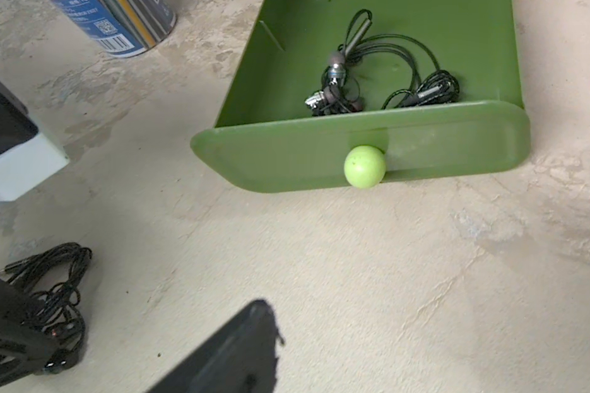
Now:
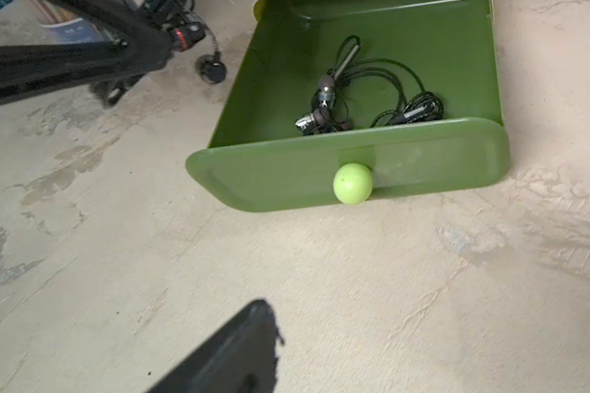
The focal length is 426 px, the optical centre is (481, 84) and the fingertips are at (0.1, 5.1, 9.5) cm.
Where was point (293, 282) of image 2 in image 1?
[303, 266]
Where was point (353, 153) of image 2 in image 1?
[365, 135]
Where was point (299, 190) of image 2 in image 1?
[308, 172]
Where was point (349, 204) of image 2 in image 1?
[360, 187]
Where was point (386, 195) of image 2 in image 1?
[399, 178]
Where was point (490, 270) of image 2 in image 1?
[508, 260]
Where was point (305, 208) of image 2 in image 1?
[315, 190]
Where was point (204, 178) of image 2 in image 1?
[211, 158]
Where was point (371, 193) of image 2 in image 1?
[383, 176]
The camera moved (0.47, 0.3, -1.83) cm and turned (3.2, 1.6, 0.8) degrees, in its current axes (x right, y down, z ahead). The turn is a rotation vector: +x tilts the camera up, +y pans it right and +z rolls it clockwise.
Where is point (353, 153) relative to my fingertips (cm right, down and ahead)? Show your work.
Same point in image 1: (365, 135)
Lens distortion: small
Without the rotation = (365, 135) rotated by (-3.2, -1.6, -0.8) degrees = (352, 162)
Disparity in y = 162 − 153 = 9 px, too small to triangulate
Depth ≈ 26.4 cm
Right of the camera ≈ -7.9 cm
Down from the camera ≈ 4.0 cm
From the fingertips = (right, down, depth) − fingertips = (-7.9, 4.0, 26.4) − (0.1, 5.1, 9.5) = (-8.0, -1.1, 16.9) cm
Would closing now pinch that exact spot? no
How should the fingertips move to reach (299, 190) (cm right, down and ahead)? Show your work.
Same point in image 1: (308, 172)
Lens distortion: small, but non-square pixels can throw off triangulation
Depth ≈ 28.8 cm
Right of the camera ≈ -12.3 cm
Down from the camera ≈ 6.7 cm
From the fingertips = (right, down, depth) − fingertips = (-12.3, 6.7, 28.8) − (0.1, 5.1, 9.5) = (-12.4, 1.6, 19.3) cm
Would closing now pinch that exact spot? no
